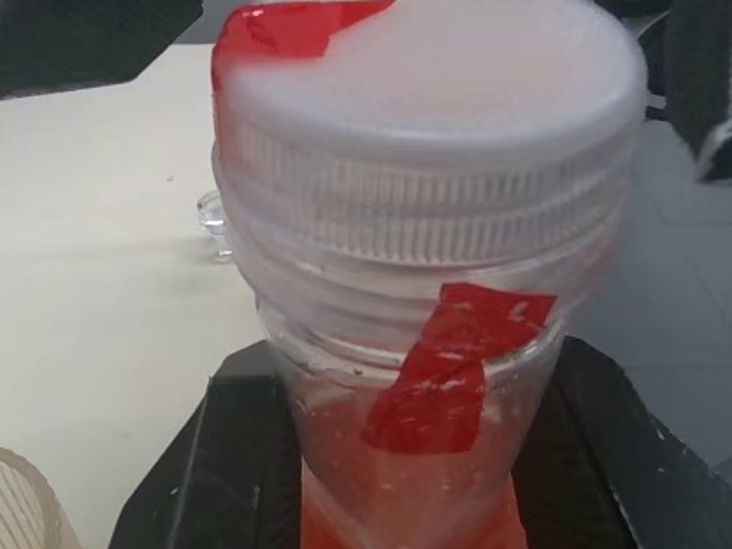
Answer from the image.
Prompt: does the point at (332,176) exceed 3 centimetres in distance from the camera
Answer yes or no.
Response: yes

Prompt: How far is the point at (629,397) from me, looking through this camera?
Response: about 6.7 centimetres

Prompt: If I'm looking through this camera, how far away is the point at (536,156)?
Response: about 5.1 centimetres

